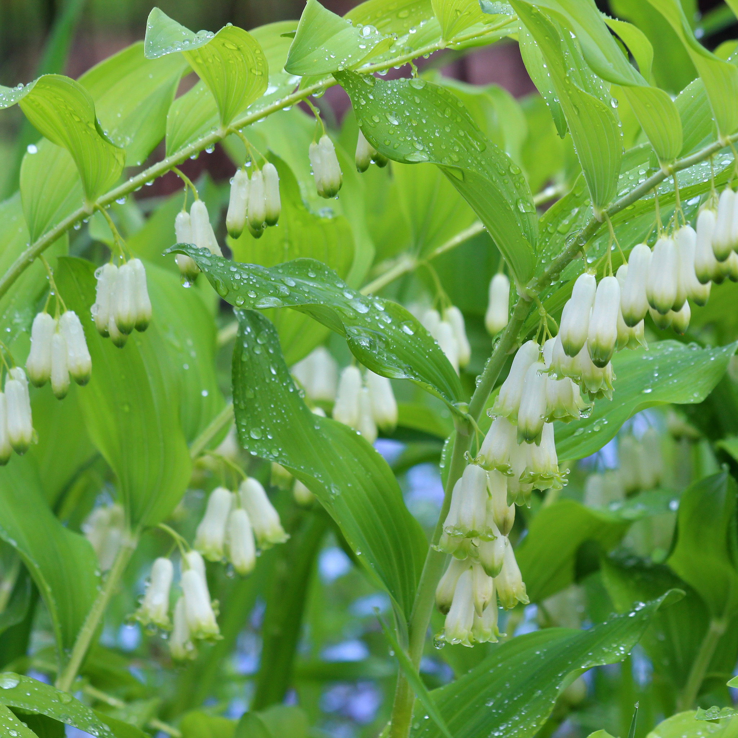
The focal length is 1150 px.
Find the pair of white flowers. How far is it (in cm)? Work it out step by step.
Position in the image: (58, 352)
Endpoints: (56, 318), (61, 398)
Size in the image = sqrt((61 - 56)^2 + (398 - 318)^2) = 80 px
Actual size ≈ 1.9 cm
Depth = focal length * actual size / size in the image = 1150 * 1.9 / 80 = 27.3 cm
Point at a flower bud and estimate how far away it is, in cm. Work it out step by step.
Position in the image: (604, 321)
Endpoints: (598, 366), (609, 277)
Size in the image = sqrt((609 - 598)^2 + (366 - 277)^2) = 90 px
Actual size ≈ 1.8 cm
Depth = focal length * actual size / size in the image = 1150 * 1.8 / 90 = 23.0 cm
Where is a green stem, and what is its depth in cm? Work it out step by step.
Position in the image: (96, 613)
Endpoints: (62, 690), (133, 535)
Size in the image = sqrt((133 - 62)^2 + (690 - 535)^2) = 170 px
Actual size ≈ 4.7 cm
Depth = focal length * actual size / size in the image = 1150 * 4.7 / 170 = 31.8 cm
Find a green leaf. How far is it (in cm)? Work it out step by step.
Position in the image: (321, 466)
Endpoints: (235, 344), (417, 581)
Size in the image = sqrt((417 - 235)^2 + (581 - 344)^2) = 299 px
Actual size ≈ 7.1 cm
Depth = focal length * actual size / size in the image = 1150 * 7.1 / 299 = 27.3 cm
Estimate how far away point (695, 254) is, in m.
0.230
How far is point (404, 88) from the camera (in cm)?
24.9
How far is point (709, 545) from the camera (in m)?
0.328
